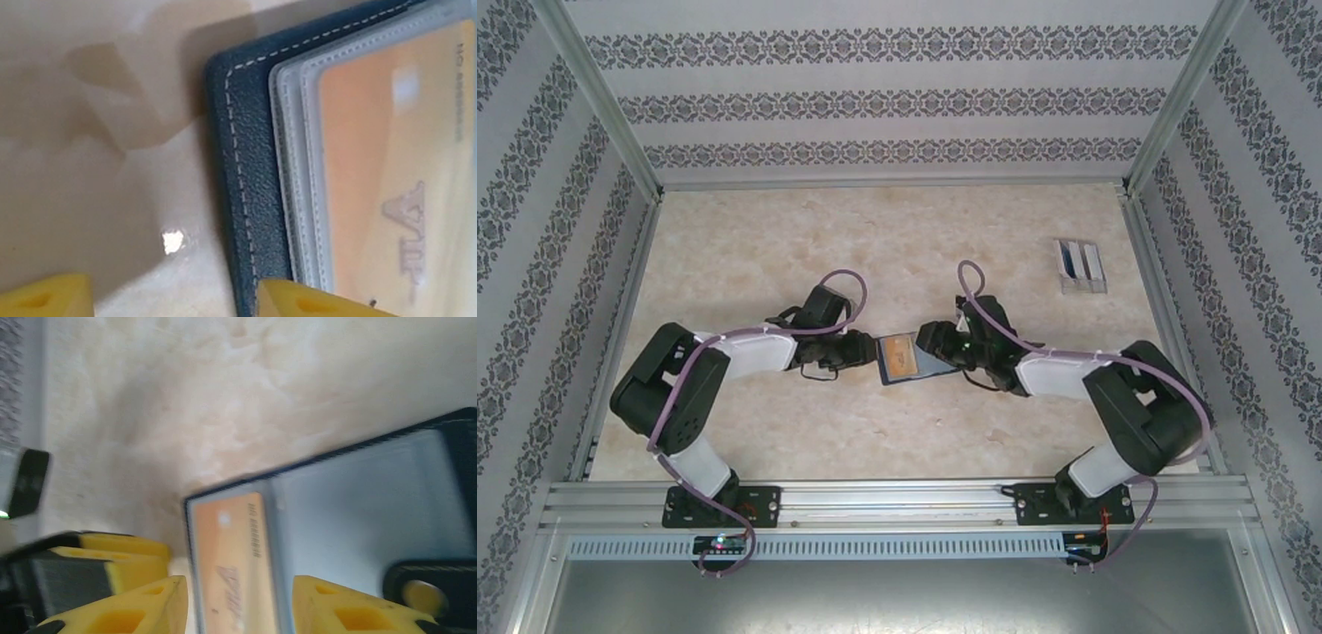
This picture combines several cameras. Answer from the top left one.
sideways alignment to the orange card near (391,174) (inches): 2.0 right
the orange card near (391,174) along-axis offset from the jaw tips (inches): 1.4
